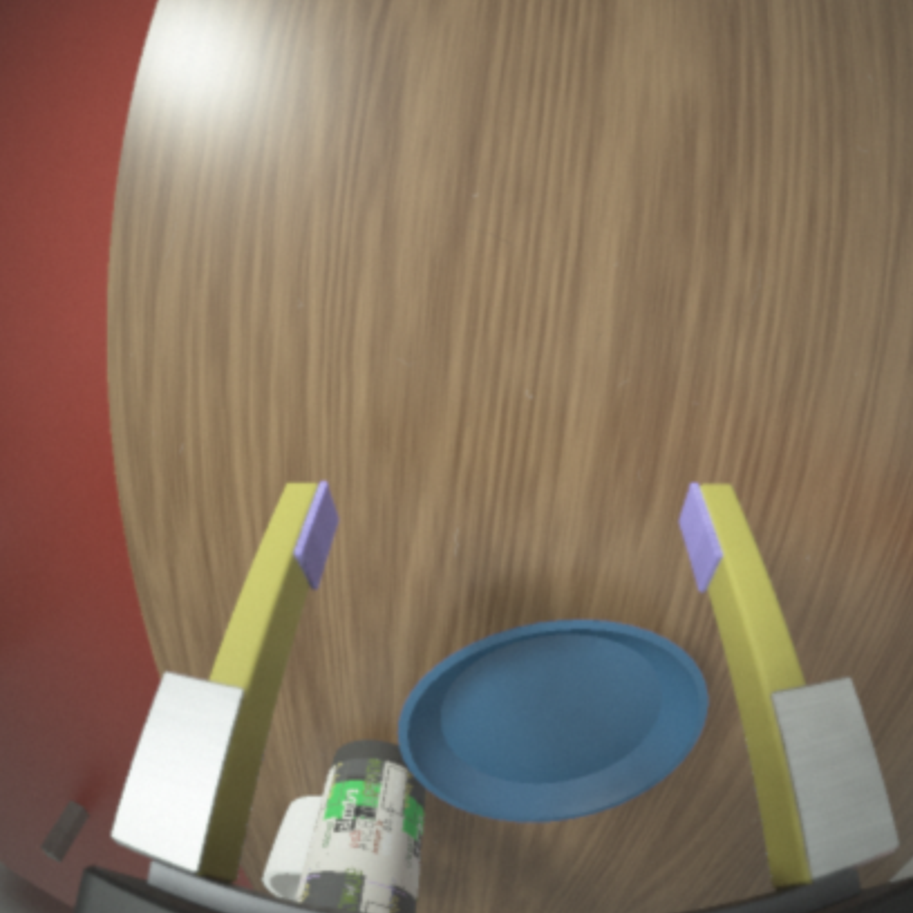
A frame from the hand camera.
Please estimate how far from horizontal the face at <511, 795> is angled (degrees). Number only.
44
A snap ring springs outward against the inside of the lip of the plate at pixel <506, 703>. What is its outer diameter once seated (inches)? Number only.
6
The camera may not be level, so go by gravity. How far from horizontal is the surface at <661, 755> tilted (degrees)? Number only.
47
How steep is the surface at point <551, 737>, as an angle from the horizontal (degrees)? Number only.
0
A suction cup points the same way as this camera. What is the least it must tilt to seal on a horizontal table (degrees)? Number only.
17
